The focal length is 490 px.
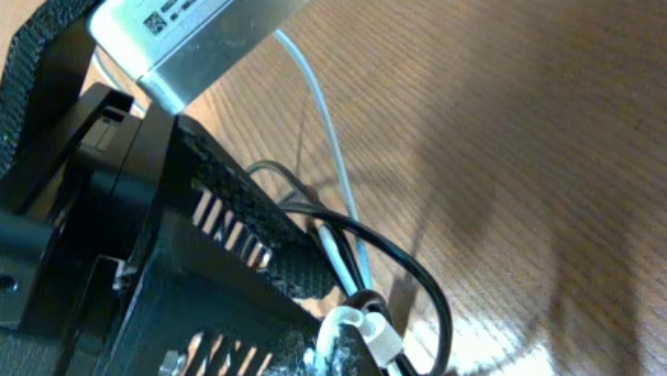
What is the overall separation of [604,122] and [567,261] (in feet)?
0.174

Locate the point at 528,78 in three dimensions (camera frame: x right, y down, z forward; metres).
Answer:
(0.082, -0.046, 0.212)

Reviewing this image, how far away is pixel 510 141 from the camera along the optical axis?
210 mm

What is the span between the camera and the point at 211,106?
0.406 m

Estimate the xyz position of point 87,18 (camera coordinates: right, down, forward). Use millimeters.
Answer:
(-46, -31, 89)

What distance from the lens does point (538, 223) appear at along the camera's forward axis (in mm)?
193

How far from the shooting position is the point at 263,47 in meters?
0.372

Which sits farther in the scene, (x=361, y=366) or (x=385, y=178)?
(x=385, y=178)

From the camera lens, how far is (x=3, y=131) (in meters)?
0.093

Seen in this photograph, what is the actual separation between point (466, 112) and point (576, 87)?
1.86 inches

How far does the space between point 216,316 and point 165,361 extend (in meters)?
0.013

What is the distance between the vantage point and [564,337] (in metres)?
0.175

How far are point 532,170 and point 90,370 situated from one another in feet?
0.564

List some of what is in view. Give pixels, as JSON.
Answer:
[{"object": "white cable", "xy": [326, 117]}]

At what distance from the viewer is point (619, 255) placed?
0.559 feet

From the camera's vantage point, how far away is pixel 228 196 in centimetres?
15.6

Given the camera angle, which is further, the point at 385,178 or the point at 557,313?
the point at 385,178

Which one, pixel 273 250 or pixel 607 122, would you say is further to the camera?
pixel 607 122
